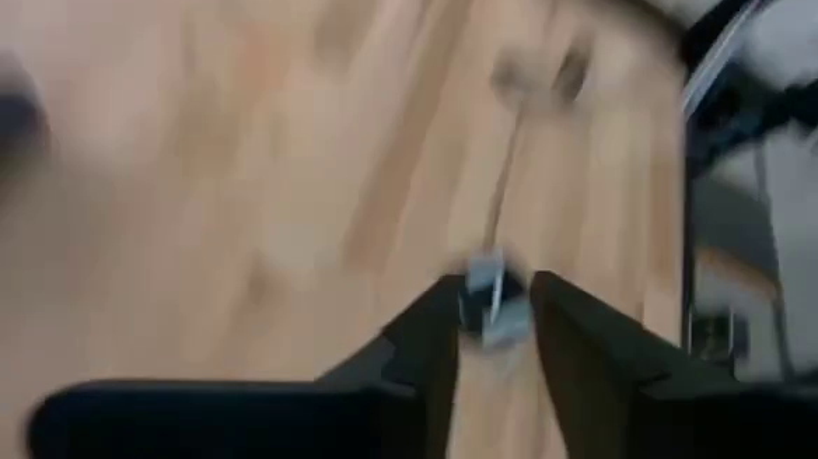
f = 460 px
Prompt: Distance from the jaw tips to the reel at (490,307) along the approach axis (cm)?
Response: 22.1

Prompt: wrist view, how much up or down to line the jaws with the reel at (490,307) (cm)?
Response: down: 14.2

